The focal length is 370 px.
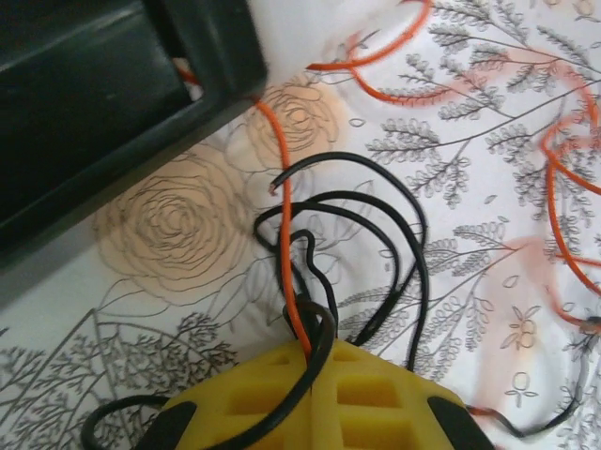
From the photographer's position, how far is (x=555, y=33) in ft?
0.450

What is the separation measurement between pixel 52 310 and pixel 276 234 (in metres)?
0.056

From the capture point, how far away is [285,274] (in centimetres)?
9.5

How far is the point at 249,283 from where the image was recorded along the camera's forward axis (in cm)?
9.6

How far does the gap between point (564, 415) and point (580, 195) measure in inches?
2.92

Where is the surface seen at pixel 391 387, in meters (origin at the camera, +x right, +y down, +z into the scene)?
(0.017, 0.031, 0.069)

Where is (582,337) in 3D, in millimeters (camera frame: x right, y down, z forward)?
(93, 37, 120)

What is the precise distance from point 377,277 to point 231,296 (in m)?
0.042

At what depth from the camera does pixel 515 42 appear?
0.432 ft

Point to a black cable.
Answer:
(409, 235)

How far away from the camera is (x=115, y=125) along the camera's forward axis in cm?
6.0

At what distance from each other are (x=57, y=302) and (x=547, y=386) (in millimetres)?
141

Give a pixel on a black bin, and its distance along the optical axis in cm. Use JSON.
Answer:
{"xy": [94, 104], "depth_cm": 5.6}

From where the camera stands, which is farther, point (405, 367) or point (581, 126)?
point (581, 126)

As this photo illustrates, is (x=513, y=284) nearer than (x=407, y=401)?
No

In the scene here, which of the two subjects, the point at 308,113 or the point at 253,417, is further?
the point at 308,113

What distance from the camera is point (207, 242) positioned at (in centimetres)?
9.5

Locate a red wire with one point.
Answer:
(283, 243)

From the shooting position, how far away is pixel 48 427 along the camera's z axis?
80 mm

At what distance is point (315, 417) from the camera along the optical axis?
0.059 m
